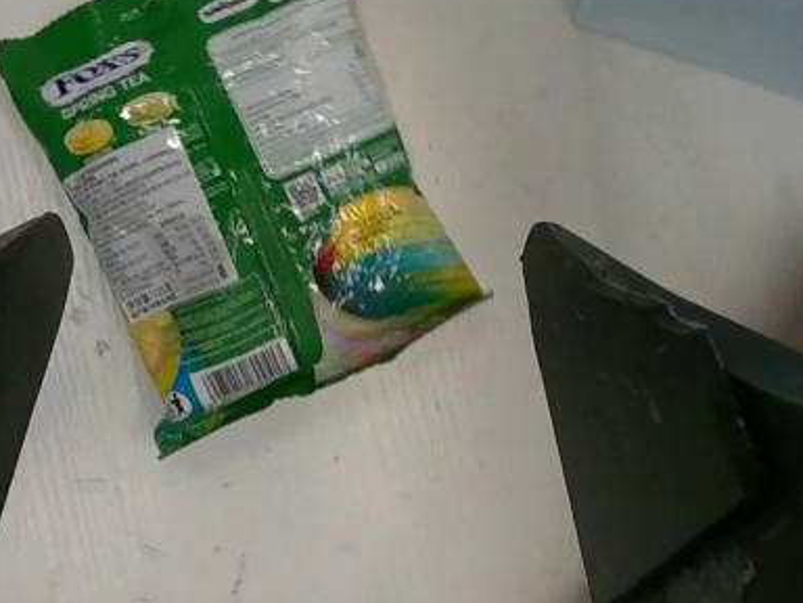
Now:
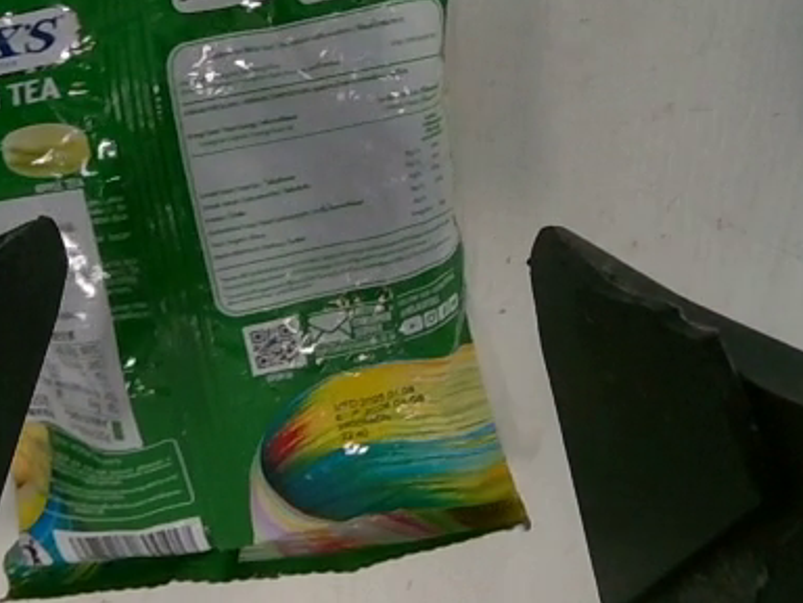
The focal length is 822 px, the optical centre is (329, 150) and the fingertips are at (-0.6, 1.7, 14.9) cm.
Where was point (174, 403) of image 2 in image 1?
[253, 244]
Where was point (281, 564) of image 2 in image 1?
[344, 368]
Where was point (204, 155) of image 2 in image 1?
[239, 88]
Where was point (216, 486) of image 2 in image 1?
[292, 305]
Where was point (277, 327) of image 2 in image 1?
[302, 181]
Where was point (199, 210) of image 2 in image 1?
[243, 119]
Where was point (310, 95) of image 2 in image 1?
[288, 44]
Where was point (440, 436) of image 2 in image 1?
[419, 240]
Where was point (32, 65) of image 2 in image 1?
[130, 69]
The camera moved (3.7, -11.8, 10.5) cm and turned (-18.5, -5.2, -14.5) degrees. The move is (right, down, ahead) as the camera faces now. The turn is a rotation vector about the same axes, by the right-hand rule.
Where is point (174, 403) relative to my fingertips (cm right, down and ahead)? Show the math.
Same point in image 1: (253, 244)
Lens distortion: small
With the camera's turn undone = (253, 244) rotated by (18.5, 5.2, 14.5) degrees = (340, -34)
Parallax in y = -34 - 403 = -437 px
Pixels from centre = -34 - 150 = -184 px
Depth = (focal length · move down - pixels from centre · move ahead) / parallax = (822 · (-11.8) - (-184) · 10.5) / (-437) = (-9699.6 - (-1932)) / (-437) = -7767.6 / (-437) = 17.8 cm
Right of the camera = (x - centre x) · depth / focal length = (174 - 329) · 17.8 / 822 = -3.4 cm
Down from the camera = (y - centre y) · depth / focal length = (403 - 150) · 17.8 / 822 = 5.5 cm
Offset = (right, down, depth) - fingertips = (-3.4, 5.5, 17.8) - (-0.6, 1.7, 14.9) = (-2.8, 3.8, 2.9) cm
Between the fingers? no
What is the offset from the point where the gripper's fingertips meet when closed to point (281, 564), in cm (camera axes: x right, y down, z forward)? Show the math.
Same point in image 1: (344, 368)
Lens distortion: small
With the camera's turn undone = (344, 368) rotated by (18.5, 5.2, 14.5) degrees = (397, 107)
Parallax in y = 107 - 564 = -457 px
Pixels from centre = 107 - 150 = -43 px
Depth = (focal length · move down - pixels from centre · move ahead) / parallax = (822 · (-11.8) - (-43) · 10.5) / (-457) = (-9699.6 - (-451.5)) / (-457) = -9248.1 / (-457) = 20.2 cm
Right of the camera = (x - centre x) · depth / focal length = (281 - 329) · 20.2 / 822 = -1.2 cm
Down from the camera = (y - centre y) · depth / focal length = (564 - 150) · 20.2 / 822 = 10.2 cm
Offset = (right, down, depth) - fingertips = (-1.2, 10.2, 20.2) - (-0.6, 1.7, 14.9) = (-0.6, 8.5, 5.3) cm
Between the fingers? no
